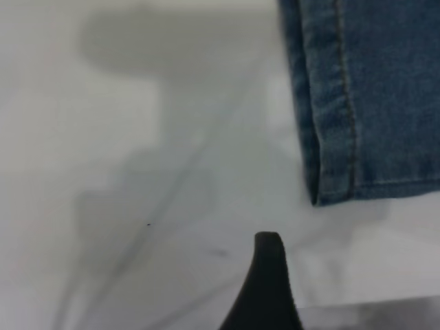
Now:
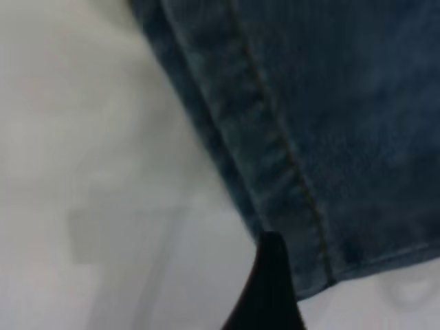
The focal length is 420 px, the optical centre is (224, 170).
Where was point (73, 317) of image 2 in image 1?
[126, 218]
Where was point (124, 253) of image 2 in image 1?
[180, 172]
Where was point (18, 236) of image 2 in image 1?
[107, 138]
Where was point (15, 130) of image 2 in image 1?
[132, 54]
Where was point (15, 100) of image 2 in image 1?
[139, 32]
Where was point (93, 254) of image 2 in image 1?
[157, 167]
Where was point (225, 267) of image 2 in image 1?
[253, 203]
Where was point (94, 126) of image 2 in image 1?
[188, 65]
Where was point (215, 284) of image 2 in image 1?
[241, 217]
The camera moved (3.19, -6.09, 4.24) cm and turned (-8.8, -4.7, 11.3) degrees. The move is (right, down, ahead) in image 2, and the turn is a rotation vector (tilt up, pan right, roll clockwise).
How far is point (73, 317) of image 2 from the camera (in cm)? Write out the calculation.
In image 1: (126, 218)
Lens distortion: small
Without the rotation = (126, 218) rotated by (8.8, 4.7, -11.3) degrees = (167, 168)
Disparity in y = 168 - 317 = -149 px
Pixels from centre = 168 - 170 = -2 px
Depth = (focal length * move down - pixels from centre * move ahead) / disparity = (420 * (-6.09) - (-2) * 4.24) / (-149) = (-2557.8 - (-8.48)) / (-149) = -2549.32 / (-149) = 17.1 cm
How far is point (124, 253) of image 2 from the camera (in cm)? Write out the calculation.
In image 1: (180, 172)
Lens distortion: small
Without the rotation = (180, 172) rotated by (8.8, 4.7, -11.3) degrees = (209, 113)
Disparity in y = 113 - 253 = -140 px
Pixels from centre = 113 - 170 = -57 px
Depth = (focal length * move down - pixels from centre * move ahead) / disparity = (420 * (-6.09) - (-57) * 4.24) / (-140) = (-2557.8 - (-241.68)) / (-140) = -2316.12 / (-140) = 16.5 cm
